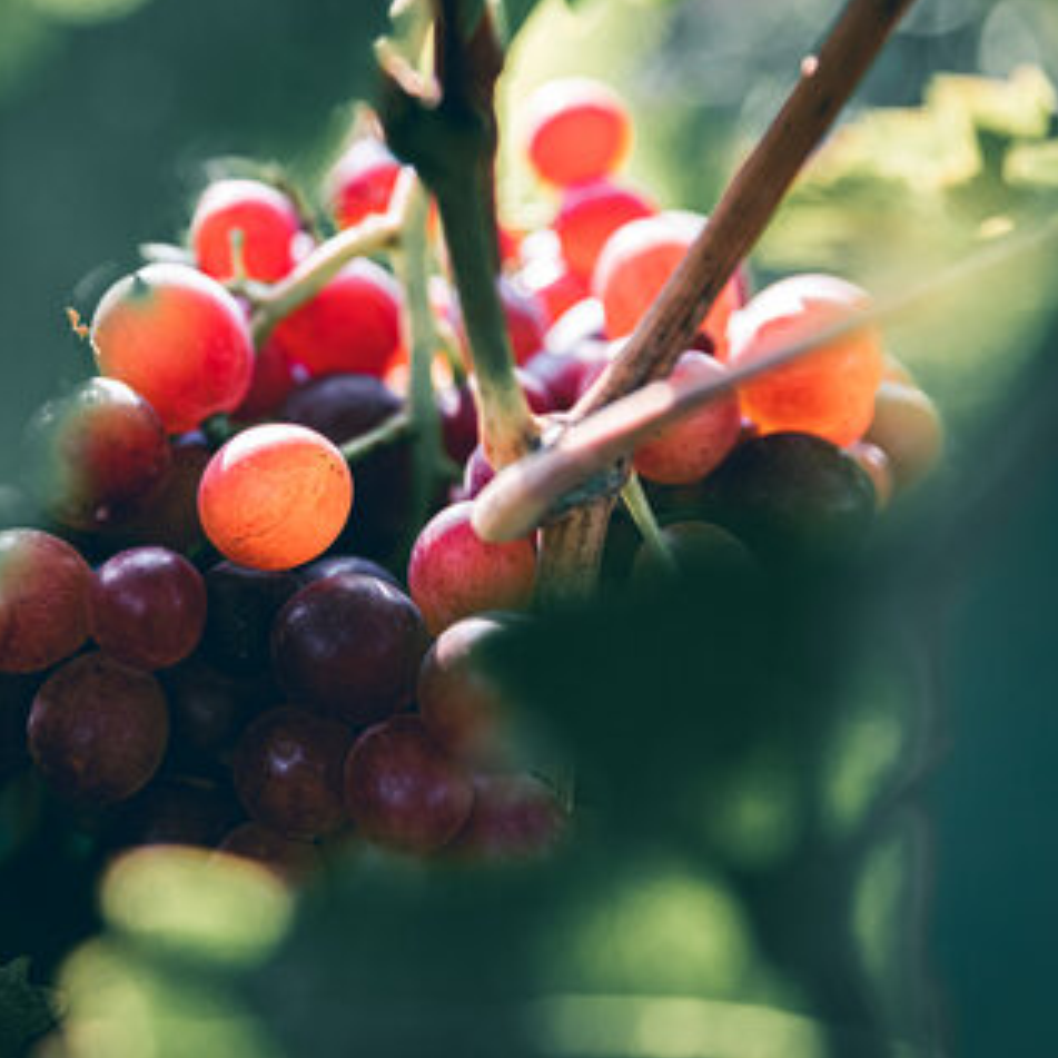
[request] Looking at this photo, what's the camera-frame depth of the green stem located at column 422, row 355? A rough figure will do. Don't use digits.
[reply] twenty-two centimetres
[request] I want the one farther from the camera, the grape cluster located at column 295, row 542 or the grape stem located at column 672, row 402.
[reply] the grape cluster
